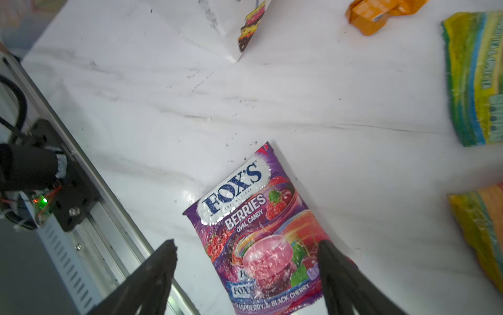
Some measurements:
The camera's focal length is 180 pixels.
Check: the orange packet lies to the left of the end effector?

Nope

Estimate depth: the orange packet. (in cm) Digits only.

20.9

